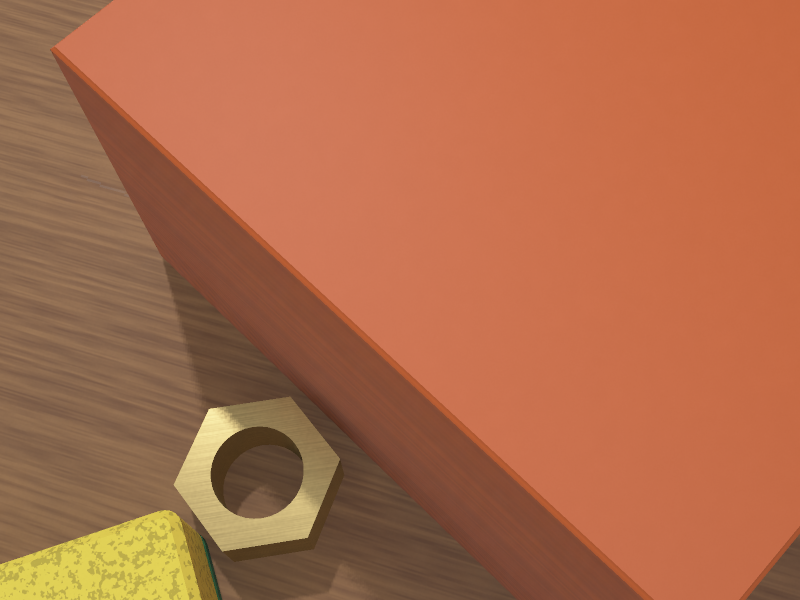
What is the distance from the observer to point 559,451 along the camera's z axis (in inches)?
6.14

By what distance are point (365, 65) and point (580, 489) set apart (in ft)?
0.266

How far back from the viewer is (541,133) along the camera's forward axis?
0.176 m

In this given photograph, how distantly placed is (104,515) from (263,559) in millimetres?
39

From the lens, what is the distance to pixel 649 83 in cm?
18.0

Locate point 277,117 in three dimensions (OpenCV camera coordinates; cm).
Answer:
(-2.1, -3.1, 17.8)

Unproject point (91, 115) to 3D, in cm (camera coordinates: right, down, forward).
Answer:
(-5.9, -3.5, 20.0)

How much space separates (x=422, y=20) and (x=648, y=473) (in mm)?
88

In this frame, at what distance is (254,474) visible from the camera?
9.72 inches

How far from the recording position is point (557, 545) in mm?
165

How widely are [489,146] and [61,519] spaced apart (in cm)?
14.0

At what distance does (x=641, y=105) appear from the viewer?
0.178 metres

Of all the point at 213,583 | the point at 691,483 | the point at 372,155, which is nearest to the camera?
the point at 691,483

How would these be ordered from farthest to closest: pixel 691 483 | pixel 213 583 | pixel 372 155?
pixel 213 583
pixel 372 155
pixel 691 483

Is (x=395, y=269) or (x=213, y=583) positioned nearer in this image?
(x=395, y=269)

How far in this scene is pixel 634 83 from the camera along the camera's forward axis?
0.180 meters

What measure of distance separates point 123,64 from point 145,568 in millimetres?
98

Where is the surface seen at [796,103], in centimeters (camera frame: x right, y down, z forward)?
(6.8, -3.4, 17.8)

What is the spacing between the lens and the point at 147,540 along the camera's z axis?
20.9 centimetres

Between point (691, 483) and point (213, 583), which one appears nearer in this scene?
point (691, 483)

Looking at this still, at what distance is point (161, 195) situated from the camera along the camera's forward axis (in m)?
0.205

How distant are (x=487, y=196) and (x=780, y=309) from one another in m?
0.050
